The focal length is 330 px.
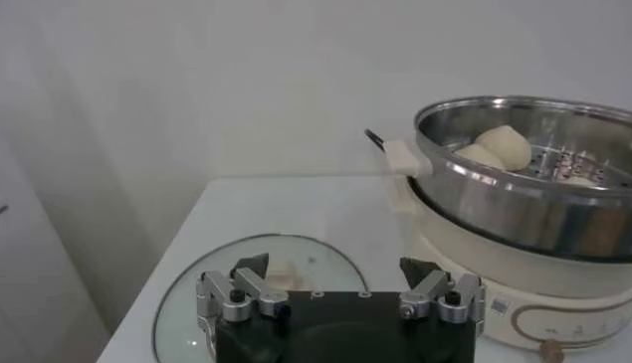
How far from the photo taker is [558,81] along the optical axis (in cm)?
64.2

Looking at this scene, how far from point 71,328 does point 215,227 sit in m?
0.412

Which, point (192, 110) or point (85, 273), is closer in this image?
point (192, 110)

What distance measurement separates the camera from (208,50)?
2.058 feet

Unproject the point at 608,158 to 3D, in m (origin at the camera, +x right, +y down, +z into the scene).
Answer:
(0.397, -0.031, 0.437)

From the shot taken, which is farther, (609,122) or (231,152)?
(231,152)

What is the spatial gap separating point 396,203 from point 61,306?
702mm

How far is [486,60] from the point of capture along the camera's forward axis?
2.059 feet

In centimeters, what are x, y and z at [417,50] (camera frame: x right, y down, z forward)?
(19.3, -25.0, 62.1)

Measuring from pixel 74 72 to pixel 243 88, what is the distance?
13.14 inches

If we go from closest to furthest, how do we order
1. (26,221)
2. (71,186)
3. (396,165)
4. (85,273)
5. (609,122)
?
(396,165), (609,122), (26,221), (71,186), (85,273)

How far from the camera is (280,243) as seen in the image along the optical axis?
21.60 inches

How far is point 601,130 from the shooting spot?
0.438 m

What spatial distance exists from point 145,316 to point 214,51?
0.473m

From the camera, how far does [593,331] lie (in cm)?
34.9

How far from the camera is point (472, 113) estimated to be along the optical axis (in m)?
0.500

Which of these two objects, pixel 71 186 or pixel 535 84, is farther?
pixel 71 186

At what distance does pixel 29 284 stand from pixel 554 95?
1075 mm

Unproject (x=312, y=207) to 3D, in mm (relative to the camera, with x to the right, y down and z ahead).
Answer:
(-8, 51, 650)

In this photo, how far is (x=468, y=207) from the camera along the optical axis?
13.55 inches

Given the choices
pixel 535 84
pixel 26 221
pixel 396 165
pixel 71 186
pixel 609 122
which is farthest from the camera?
pixel 71 186

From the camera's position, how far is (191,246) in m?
0.555

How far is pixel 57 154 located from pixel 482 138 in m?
0.857
